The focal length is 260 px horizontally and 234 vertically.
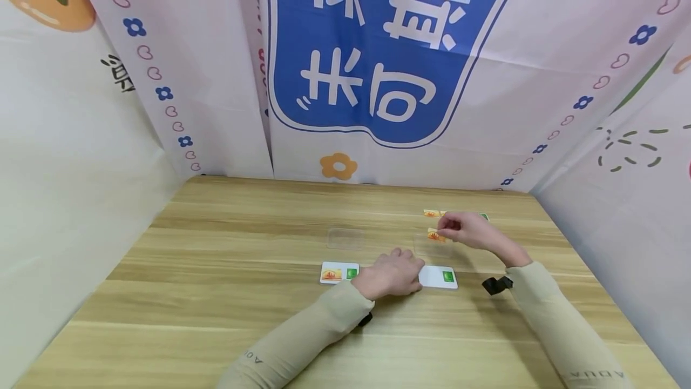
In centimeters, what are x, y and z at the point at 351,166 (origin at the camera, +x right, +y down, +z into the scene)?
(-0.6, -8.8, 71.4)

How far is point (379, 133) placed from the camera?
62.0 centimetres

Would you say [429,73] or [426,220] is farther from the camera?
[426,220]

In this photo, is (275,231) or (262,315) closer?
(262,315)

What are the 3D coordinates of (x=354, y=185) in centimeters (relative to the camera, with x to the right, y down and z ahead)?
(0.3, -2.9, 73.2)

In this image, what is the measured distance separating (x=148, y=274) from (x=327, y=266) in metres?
0.350

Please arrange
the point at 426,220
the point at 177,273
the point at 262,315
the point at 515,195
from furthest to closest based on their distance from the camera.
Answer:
the point at 515,195 > the point at 426,220 > the point at 177,273 > the point at 262,315

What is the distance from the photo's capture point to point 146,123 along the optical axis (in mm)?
552

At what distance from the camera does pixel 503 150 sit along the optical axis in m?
0.655

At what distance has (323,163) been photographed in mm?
697

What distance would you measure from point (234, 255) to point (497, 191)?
0.748 meters

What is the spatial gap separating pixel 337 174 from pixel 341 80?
28.2cm

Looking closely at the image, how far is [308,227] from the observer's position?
0.613 metres

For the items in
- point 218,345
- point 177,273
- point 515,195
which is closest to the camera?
point 218,345

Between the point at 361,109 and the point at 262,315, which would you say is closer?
the point at 262,315

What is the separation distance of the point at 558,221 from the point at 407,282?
1.864 feet

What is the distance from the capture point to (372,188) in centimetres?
74.3

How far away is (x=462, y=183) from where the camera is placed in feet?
2.501

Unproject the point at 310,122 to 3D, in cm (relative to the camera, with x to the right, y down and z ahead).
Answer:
(-10.0, -18.9, 60.4)

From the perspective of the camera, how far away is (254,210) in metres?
0.633

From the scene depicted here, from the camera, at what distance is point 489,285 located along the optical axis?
46.6cm

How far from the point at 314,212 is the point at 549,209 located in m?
0.677

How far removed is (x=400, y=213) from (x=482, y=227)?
0.269 meters
